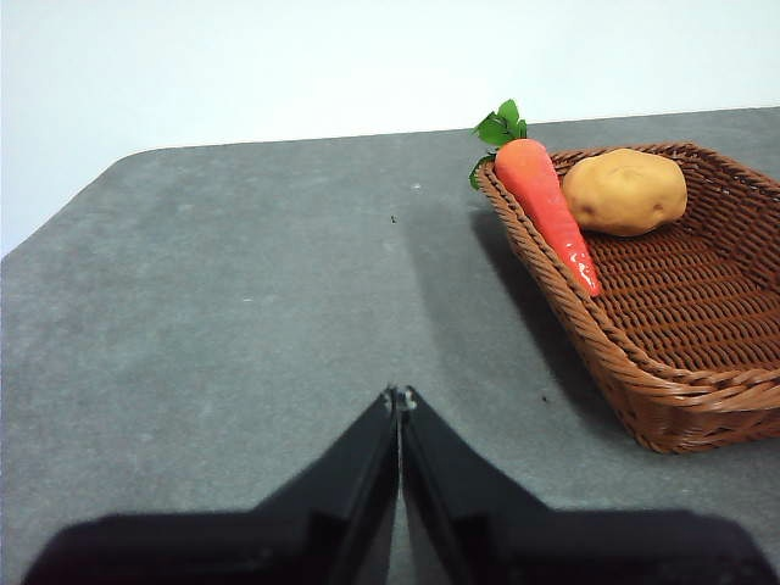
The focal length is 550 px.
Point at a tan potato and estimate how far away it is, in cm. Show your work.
Location: (624, 191)
Endpoints: (614, 151), (637, 235)
Span in the image = √((637 - 614)² + (235 - 151)²) = 87 px
Physical span ≈ 6.4 cm
Depth = focal length · physical span / span in the image = 550 · 6.4 / 87 = 40.5 cm
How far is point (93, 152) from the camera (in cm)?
70.8
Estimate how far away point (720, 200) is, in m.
0.410
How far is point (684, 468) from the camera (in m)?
0.255
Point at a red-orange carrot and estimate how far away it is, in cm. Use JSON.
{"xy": [524, 165], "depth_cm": 40.4}
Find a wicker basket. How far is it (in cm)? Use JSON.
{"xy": [678, 340], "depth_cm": 31.9}
